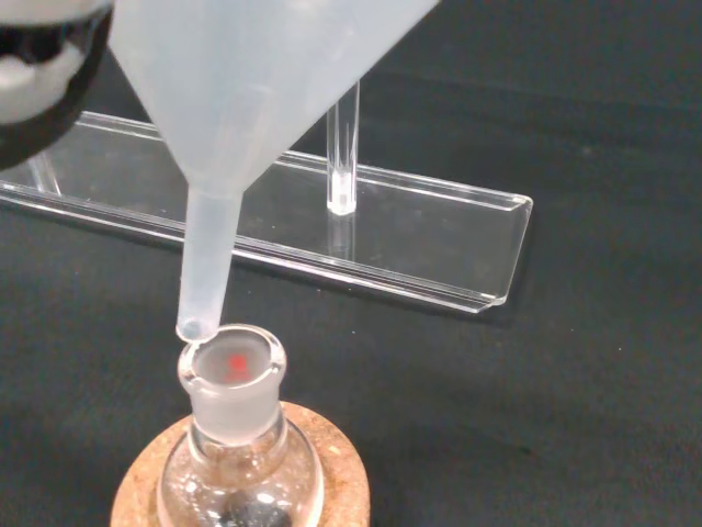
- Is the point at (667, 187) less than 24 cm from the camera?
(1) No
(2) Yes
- 1
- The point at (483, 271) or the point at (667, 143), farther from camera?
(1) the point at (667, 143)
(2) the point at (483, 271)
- 1
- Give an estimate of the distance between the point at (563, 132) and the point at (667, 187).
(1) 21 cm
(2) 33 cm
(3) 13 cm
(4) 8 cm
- 4
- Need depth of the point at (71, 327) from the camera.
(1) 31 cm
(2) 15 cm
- 1
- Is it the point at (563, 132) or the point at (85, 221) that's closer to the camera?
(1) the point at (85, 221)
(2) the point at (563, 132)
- 1
